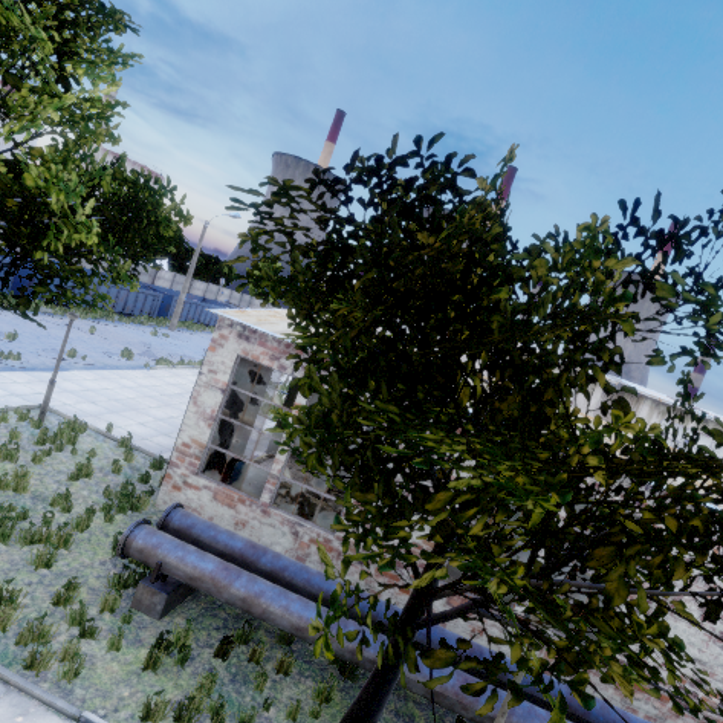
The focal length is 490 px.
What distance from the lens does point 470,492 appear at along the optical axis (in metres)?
3.23

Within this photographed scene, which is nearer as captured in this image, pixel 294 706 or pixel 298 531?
pixel 294 706

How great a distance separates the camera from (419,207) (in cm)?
626

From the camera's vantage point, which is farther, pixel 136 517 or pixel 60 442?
pixel 60 442

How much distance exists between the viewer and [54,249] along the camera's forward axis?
8812mm

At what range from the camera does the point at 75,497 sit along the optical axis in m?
11.6

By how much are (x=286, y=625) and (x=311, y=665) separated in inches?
51.2

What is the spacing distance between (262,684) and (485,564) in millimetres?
6230

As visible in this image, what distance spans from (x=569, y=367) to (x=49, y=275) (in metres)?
9.90

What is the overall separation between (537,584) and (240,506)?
864 centimetres

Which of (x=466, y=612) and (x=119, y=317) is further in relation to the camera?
(x=119, y=317)

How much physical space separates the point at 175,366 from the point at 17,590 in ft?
67.4

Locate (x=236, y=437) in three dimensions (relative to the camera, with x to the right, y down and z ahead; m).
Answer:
(-3.63, 2.28, 14.68)

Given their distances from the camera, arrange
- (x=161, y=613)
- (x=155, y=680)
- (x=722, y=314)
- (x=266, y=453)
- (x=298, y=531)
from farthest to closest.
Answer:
(x=266, y=453)
(x=298, y=531)
(x=161, y=613)
(x=155, y=680)
(x=722, y=314)

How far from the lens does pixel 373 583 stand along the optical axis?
1106cm

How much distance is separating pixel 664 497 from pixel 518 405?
1200 mm

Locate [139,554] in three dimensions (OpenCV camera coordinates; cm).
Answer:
(-376, 332, 859)

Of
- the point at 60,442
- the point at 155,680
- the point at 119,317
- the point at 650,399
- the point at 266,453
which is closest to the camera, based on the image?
the point at 155,680

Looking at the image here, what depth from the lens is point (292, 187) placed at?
295 cm

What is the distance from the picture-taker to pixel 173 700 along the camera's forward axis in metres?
7.08

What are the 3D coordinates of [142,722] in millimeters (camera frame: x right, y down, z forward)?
(-2901, 4840, 6605)

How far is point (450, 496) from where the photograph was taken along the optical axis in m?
3.33

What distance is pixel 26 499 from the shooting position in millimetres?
10911
